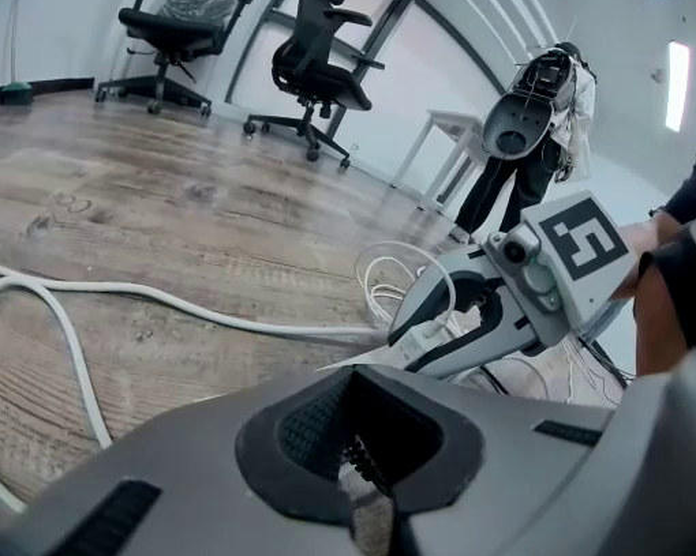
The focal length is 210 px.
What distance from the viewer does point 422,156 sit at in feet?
6.833

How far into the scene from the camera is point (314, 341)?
0.670 feet

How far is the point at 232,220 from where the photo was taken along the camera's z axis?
291mm

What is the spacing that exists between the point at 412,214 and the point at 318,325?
41.80 inches

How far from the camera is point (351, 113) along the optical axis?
159.3 centimetres

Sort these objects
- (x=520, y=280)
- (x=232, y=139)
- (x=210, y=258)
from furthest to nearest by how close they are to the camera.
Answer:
(x=232, y=139), (x=210, y=258), (x=520, y=280)

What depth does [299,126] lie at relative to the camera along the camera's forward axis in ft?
3.450

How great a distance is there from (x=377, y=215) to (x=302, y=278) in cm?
50.6

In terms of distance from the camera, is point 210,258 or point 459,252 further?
point 210,258

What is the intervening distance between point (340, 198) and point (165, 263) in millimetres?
571

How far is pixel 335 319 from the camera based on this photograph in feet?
0.794

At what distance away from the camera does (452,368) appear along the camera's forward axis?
13.3 centimetres

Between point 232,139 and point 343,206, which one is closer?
point 343,206

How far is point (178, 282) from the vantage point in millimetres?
172

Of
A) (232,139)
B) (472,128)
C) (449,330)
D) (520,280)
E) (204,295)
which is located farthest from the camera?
(472,128)

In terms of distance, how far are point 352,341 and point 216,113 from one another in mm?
1819

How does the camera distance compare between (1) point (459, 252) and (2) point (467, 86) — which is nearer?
(1) point (459, 252)

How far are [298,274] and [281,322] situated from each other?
84 mm

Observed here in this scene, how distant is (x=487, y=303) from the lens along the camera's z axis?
174mm

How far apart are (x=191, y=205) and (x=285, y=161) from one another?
0.596m

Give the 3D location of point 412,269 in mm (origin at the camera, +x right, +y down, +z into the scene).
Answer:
(155, -20, 480)

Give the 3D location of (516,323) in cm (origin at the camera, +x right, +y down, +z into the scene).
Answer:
(13.0, 3.7, 13.2)

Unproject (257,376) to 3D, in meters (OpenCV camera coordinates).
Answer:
(-0.073, 0.081, 0.152)
